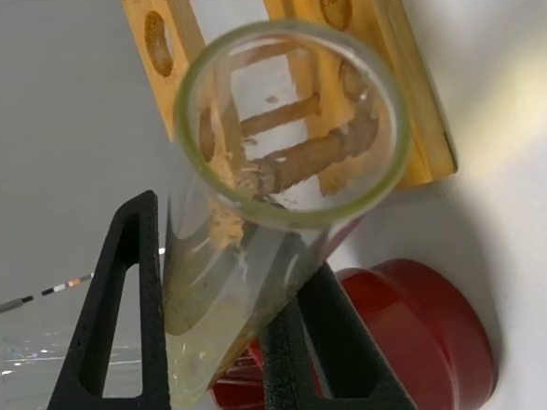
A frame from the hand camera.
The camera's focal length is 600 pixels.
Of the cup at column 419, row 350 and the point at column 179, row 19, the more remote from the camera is the cup at column 419, row 350.
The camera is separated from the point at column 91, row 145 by 15 in.
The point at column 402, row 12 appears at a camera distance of 9 in.
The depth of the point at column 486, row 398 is 10 in.
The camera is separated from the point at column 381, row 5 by 9 in.
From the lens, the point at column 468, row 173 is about 9 in away.
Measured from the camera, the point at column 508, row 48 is 8 in away.
